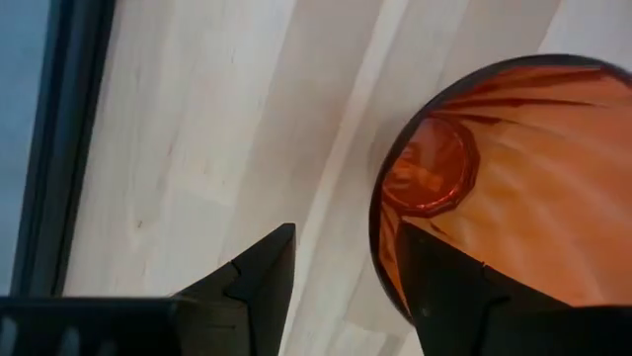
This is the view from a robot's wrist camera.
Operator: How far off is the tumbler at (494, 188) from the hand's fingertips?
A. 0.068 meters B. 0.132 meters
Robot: B
